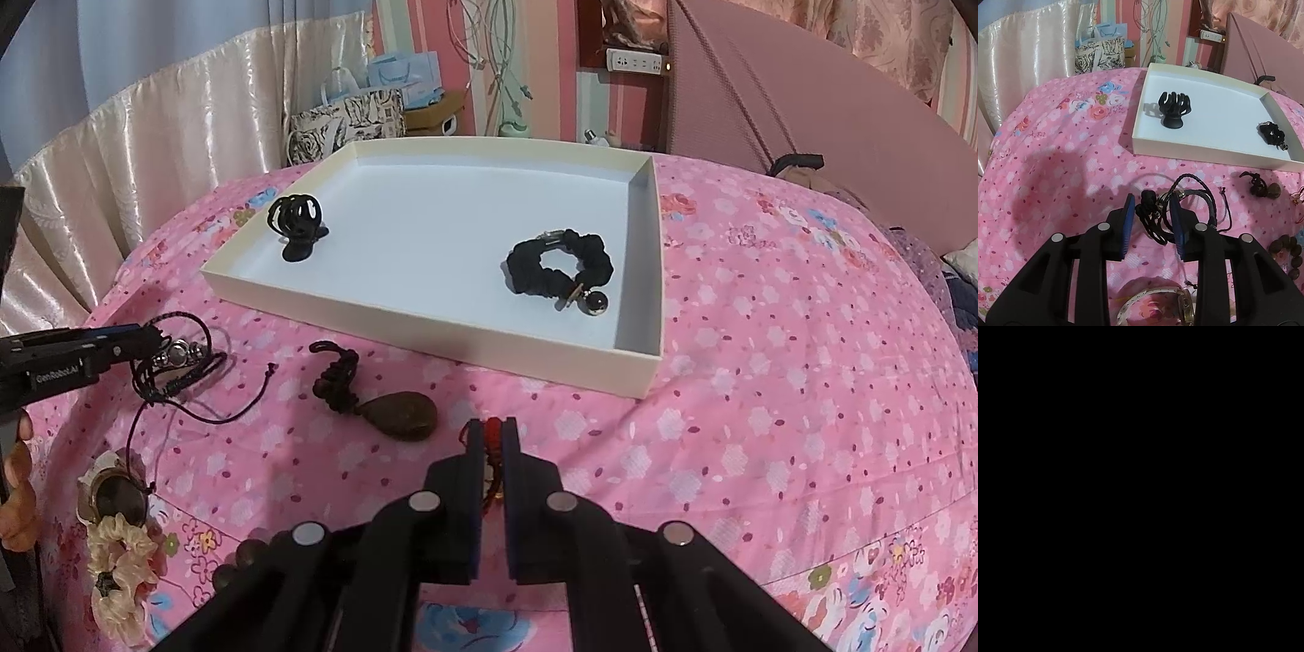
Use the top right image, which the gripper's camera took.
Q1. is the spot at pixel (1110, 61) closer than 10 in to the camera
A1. no

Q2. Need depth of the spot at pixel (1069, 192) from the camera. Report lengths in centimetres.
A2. 16

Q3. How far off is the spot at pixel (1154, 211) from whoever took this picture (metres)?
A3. 0.12

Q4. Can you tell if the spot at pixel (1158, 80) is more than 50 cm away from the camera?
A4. no

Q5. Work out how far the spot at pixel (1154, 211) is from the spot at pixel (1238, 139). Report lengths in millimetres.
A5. 198

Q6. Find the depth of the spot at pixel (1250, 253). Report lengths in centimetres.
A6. 5

